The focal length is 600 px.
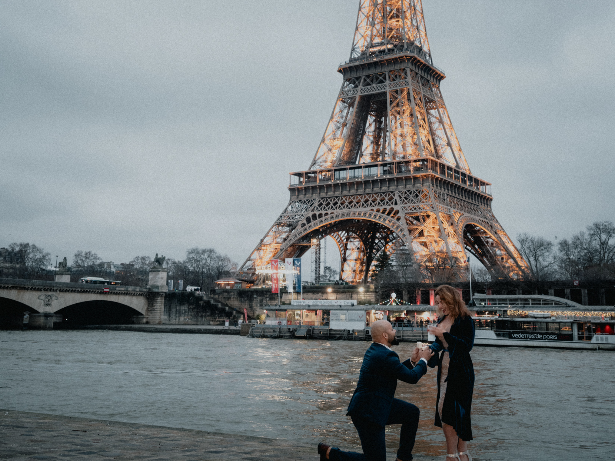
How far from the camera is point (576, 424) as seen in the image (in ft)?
38.4

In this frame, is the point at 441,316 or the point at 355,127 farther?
the point at 355,127

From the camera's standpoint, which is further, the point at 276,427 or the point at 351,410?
the point at 276,427

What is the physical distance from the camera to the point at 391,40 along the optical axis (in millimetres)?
66246

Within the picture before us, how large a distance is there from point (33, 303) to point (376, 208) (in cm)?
3471

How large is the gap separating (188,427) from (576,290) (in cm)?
6229

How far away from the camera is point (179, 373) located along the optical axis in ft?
69.7

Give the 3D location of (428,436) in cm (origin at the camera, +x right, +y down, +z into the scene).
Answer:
(205, 349, 1019)

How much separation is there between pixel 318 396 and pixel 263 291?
55846 mm

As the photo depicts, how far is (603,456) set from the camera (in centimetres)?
880

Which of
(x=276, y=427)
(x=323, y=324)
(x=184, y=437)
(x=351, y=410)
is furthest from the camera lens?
(x=323, y=324)

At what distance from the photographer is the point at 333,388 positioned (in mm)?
16846

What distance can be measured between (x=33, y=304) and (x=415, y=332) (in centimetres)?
3635

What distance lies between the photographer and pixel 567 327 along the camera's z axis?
4615 cm

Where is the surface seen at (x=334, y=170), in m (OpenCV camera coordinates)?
(2.86, -6.40, 63.98)

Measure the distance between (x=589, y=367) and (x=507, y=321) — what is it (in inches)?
822

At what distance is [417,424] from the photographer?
21.1ft

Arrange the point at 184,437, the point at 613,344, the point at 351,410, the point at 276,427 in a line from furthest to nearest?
the point at 613,344 > the point at 276,427 > the point at 184,437 > the point at 351,410

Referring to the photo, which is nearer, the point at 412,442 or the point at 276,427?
the point at 412,442

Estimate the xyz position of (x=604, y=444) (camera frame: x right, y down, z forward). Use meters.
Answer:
(4.82, 3.47, 9.77)

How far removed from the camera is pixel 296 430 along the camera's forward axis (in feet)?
34.4

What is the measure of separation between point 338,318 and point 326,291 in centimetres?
1479

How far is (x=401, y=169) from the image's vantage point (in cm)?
6064
